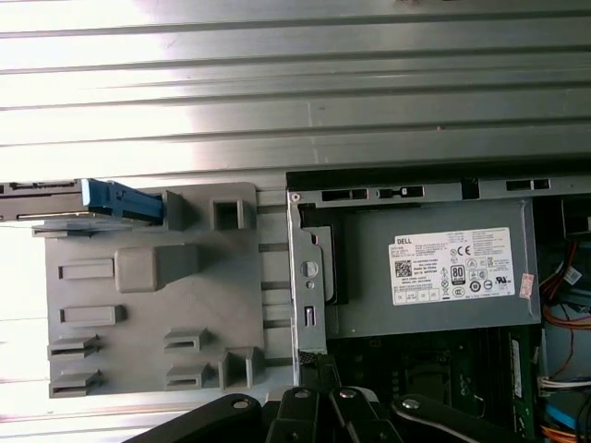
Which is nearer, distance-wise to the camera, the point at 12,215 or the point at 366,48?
the point at 12,215

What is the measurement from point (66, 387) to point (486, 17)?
0.57 meters

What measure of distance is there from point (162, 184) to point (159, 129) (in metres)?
0.06

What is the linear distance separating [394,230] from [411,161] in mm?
186

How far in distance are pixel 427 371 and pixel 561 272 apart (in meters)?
0.15

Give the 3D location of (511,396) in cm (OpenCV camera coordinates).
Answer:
(20.9, 16.6, 35.1)

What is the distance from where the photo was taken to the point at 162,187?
0.38 m

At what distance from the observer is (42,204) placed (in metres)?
0.22

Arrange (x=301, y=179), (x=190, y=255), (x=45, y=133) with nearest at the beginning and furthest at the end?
(x=301, y=179), (x=190, y=255), (x=45, y=133)

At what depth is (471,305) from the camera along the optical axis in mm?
224

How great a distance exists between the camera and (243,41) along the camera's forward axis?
1.265 feet

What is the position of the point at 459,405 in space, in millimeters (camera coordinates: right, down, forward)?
(163, 179, 360)

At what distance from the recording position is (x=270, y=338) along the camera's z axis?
1.232ft

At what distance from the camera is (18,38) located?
1.248ft

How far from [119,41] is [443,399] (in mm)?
494

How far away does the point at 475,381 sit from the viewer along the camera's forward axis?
360mm

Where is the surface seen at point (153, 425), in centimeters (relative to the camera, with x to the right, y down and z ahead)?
(-14.5, 20.4, 36.9)

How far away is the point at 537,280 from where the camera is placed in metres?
0.23

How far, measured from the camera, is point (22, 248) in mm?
374

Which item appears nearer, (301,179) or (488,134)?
(301,179)

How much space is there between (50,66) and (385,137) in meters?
0.36

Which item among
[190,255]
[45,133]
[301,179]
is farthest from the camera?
[45,133]

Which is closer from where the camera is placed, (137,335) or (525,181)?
(525,181)
